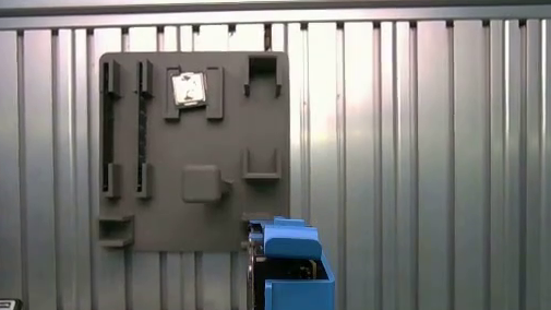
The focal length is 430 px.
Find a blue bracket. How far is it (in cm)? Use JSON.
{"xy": [298, 306], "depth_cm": 11.7}
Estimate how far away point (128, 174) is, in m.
0.468
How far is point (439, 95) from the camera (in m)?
0.470
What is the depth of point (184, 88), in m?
0.457
